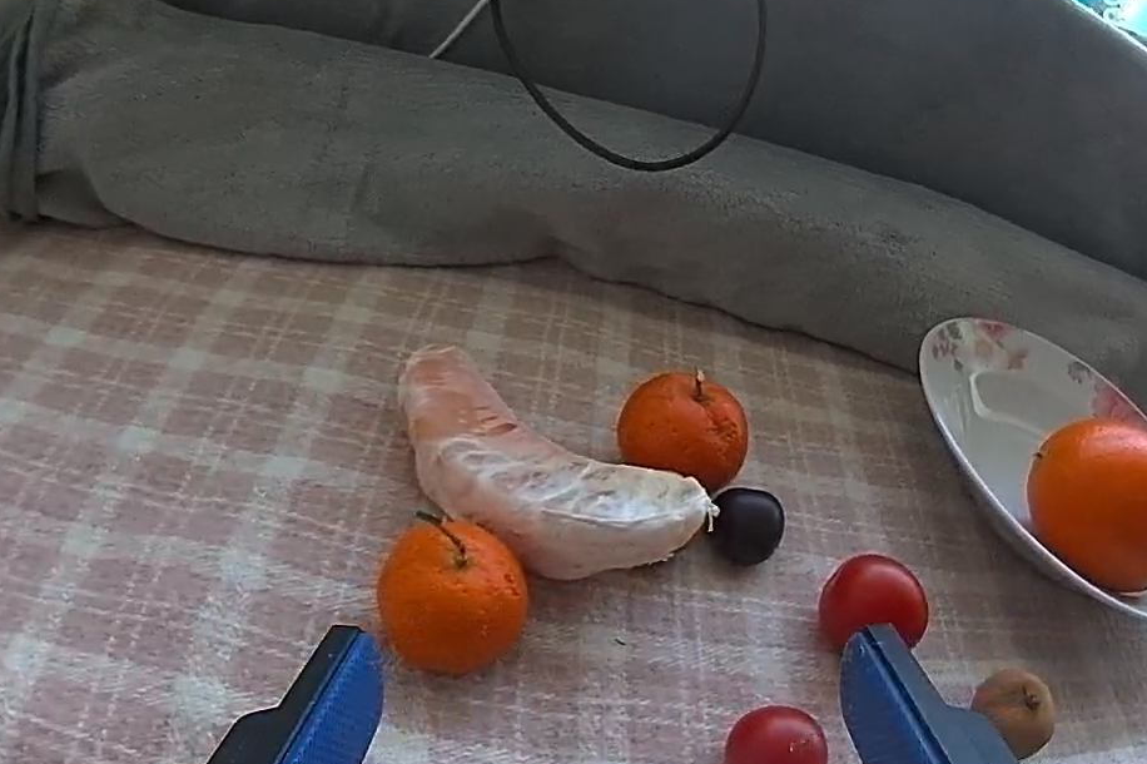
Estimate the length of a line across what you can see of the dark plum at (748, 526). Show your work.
Physical size ≈ 2.5 cm
Endpoints: (743, 567), (753, 487)
Size in pixels = √((753 - 743)² + (567 - 487)²) = 81 px
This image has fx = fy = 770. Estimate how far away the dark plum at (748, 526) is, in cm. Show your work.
Depth = focal length · physical size / size in pixels = 770 · 2.5 / 81 = 23.8 cm
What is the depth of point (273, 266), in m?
0.276
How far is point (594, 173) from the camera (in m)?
0.285
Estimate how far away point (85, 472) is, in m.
0.184
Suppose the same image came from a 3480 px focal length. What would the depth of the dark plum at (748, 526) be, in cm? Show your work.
Depth = focal length · physical size / size in pixels = 3480 · 2.5 / 81 = 107.4 cm
